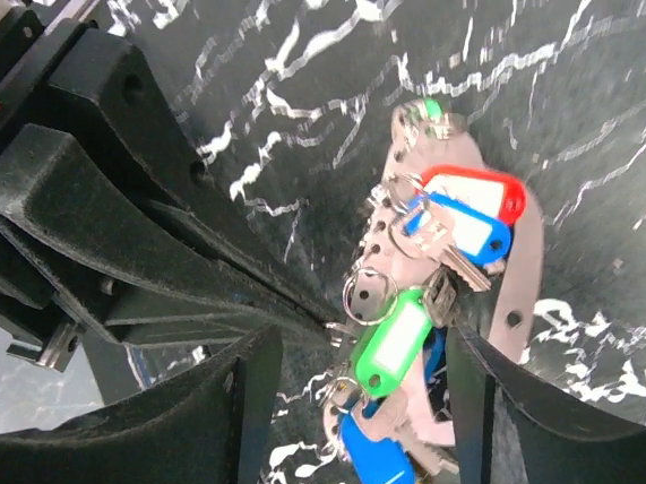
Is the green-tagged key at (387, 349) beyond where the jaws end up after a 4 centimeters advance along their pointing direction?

no

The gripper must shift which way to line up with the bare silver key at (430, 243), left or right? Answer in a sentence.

Measured against the claw, the bare silver key at (430, 243) lies right.

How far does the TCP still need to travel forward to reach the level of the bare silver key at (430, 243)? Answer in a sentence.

Only counting the approach direction, the bare silver key at (430, 243) is forward of the fingertip plane by 60 millimeters.

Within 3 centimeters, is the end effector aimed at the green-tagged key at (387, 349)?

no

